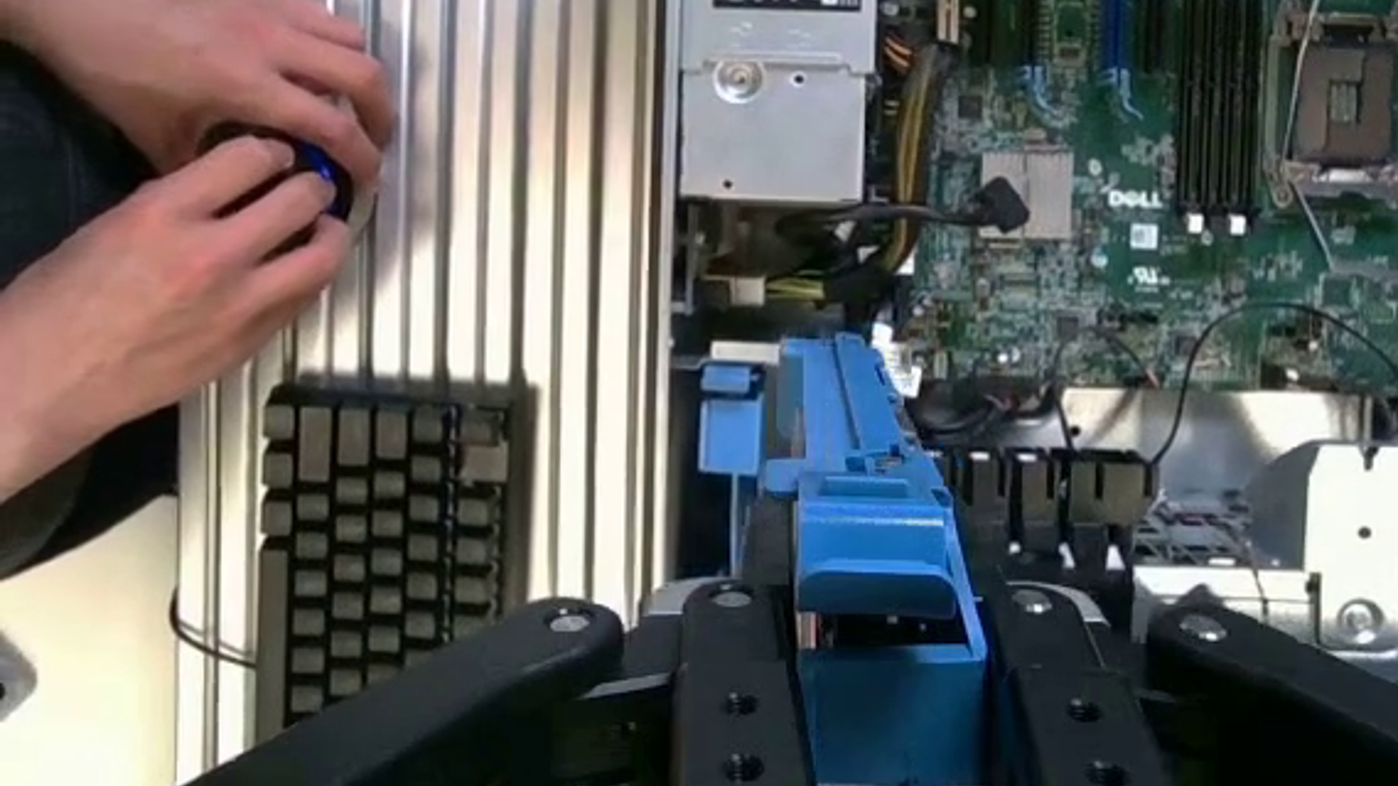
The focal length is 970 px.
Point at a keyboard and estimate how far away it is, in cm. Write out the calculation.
Pixel: (384, 490)
Edges: (261, 564), (504, 572)
Apparent size = sqrt((504 - 261)**2 + (572 - 564)**2) = 243 px
Real size ~ 11.9 cm
Distance from the camera = focal length * real size / apparent size = 970 * 11.9 / 243 = 47.5 cm
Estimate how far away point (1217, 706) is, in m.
0.10
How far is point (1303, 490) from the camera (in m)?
0.40
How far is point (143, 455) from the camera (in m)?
0.52
